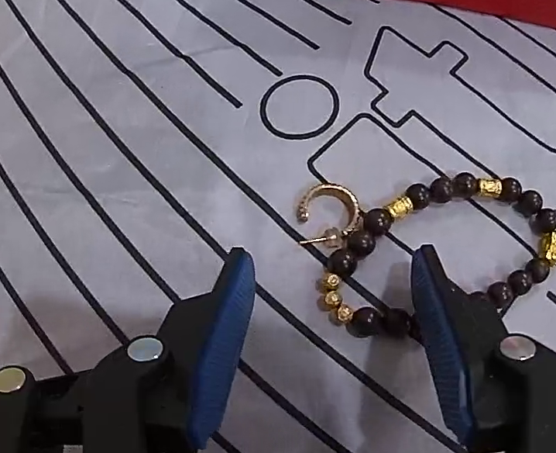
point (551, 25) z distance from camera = 16.7 cm
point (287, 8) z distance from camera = 16.9 cm
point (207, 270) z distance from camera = 13.1 cm
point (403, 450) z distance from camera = 11.3 cm
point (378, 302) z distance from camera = 12.9 cm
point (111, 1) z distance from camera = 16.8 cm
